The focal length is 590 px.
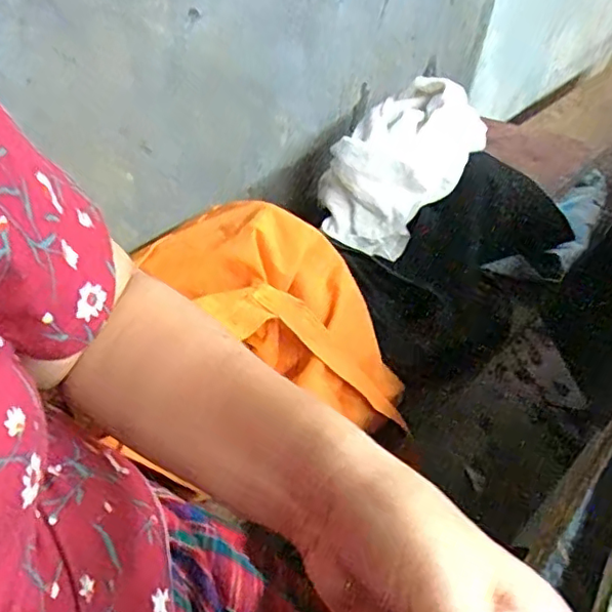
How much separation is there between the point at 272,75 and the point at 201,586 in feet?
1.803

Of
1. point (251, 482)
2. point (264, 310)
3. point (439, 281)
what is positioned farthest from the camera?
point (439, 281)

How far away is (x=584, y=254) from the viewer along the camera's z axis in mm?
706

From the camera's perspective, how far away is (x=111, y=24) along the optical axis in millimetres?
512

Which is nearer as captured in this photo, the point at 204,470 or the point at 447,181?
the point at 204,470

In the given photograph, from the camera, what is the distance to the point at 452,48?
0.925m

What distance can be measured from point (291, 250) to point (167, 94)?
0.208m

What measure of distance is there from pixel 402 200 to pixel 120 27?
0.333 meters

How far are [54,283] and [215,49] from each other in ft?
1.457

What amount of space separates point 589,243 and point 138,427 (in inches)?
24.42

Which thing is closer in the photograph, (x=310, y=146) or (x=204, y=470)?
(x=204, y=470)

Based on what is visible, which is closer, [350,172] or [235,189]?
[350,172]

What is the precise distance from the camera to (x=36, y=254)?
0.239 meters

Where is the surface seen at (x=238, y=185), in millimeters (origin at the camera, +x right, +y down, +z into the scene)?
(-84, -151, 747)

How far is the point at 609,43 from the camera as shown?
1463 millimetres

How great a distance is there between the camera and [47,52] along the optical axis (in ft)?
1.601

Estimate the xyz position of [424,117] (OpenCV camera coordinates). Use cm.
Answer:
(14.3, -22.6, 70.3)

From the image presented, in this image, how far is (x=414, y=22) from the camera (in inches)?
33.03

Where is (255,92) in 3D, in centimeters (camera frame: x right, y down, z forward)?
(-5.7, -24.7, 69.1)

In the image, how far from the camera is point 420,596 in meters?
0.170

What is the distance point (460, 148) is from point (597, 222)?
0.224 metres

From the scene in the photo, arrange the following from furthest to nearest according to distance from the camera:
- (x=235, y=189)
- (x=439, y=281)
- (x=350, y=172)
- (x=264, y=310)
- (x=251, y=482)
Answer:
(x=235, y=189) > (x=350, y=172) > (x=439, y=281) > (x=264, y=310) > (x=251, y=482)

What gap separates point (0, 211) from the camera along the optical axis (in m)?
0.223
